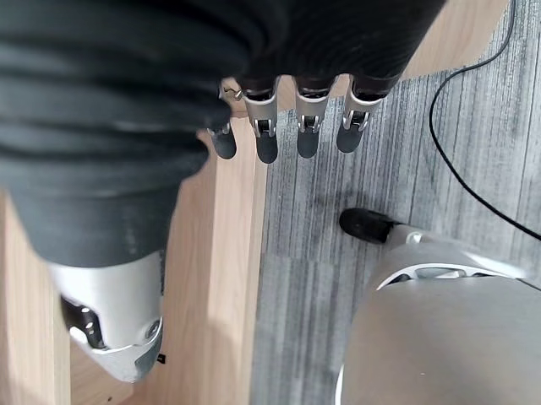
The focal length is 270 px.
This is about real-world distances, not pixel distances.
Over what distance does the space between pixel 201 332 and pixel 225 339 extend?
6.7cm

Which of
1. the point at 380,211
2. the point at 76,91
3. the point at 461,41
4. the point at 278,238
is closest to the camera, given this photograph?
the point at 76,91

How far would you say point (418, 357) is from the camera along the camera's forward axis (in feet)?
0.444

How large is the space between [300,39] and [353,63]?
0.074ft

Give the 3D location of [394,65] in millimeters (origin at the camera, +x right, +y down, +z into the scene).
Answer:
(42, -45, 81)

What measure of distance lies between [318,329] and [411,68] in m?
0.564

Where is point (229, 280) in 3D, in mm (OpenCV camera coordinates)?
(-67, 160, 656)

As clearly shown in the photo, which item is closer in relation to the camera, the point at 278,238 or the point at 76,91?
the point at 76,91

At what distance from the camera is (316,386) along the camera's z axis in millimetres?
639

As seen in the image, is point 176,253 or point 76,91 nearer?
point 76,91

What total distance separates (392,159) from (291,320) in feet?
1.450

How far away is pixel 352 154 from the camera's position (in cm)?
59.9

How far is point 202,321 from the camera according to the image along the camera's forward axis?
0.682 m

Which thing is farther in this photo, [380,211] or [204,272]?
[204,272]

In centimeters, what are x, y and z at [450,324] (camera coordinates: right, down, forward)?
(11.0, 6.2, 15.1)

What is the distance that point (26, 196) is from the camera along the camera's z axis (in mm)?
45

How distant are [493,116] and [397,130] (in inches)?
6.42

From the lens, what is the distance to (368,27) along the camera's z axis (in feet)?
0.202

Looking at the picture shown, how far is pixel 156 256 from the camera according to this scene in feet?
0.224

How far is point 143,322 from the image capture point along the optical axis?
2.94 inches

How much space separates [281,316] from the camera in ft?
2.205

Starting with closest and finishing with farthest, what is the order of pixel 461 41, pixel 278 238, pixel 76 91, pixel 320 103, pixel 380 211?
pixel 76 91 → pixel 320 103 → pixel 461 41 → pixel 380 211 → pixel 278 238

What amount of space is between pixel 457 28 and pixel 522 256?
42.1cm
